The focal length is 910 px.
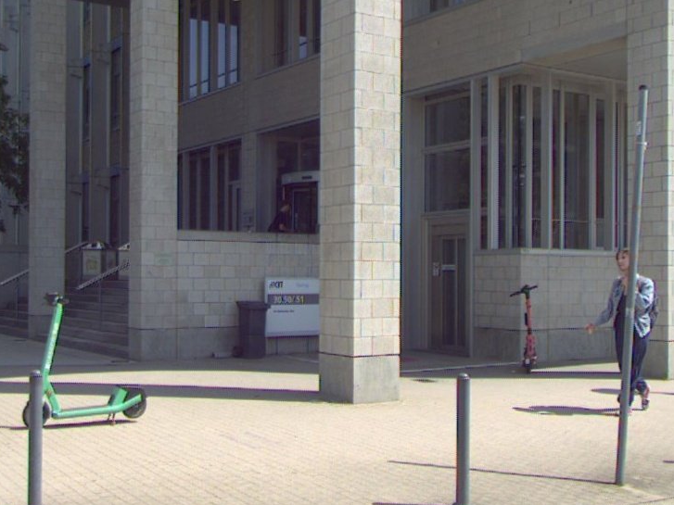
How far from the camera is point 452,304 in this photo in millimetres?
17503

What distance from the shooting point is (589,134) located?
17.1m

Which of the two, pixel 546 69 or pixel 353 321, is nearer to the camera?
pixel 353 321

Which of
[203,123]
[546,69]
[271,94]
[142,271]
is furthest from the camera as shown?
[203,123]

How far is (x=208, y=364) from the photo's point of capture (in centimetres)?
1305

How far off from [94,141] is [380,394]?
76.2ft

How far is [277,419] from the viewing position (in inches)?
349

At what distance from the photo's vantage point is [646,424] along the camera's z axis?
913 centimetres

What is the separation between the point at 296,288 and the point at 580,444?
8486 mm

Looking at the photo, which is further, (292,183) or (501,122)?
(292,183)

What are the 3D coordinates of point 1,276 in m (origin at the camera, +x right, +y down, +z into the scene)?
(-8.13, 0.56, 21.27)

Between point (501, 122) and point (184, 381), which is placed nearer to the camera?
point (184, 381)

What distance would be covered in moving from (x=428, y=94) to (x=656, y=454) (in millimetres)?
10854

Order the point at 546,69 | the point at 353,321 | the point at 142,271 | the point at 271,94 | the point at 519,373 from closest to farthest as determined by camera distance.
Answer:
the point at 353,321 → the point at 519,373 → the point at 142,271 → the point at 546,69 → the point at 271,94

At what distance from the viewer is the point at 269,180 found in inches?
875

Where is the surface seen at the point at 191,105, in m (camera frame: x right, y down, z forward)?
(-3.95, -3.82, 24.41)

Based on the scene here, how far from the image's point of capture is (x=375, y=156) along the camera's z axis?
10.2 meters

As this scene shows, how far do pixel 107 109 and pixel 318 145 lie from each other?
22.5 meters

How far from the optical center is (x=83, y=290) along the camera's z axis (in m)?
20.9

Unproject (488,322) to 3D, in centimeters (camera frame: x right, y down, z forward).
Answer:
(249, 114, 1575)

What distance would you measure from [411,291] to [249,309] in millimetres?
3959

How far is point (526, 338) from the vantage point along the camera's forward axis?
47.4 feet

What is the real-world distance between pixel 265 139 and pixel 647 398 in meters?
13.5
